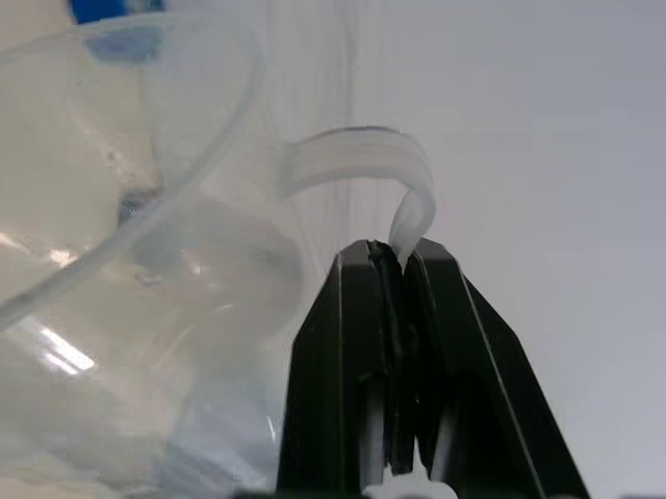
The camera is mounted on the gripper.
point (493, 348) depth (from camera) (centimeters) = 6
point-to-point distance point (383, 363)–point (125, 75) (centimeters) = 14
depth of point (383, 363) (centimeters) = 6
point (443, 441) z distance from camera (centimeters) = 6
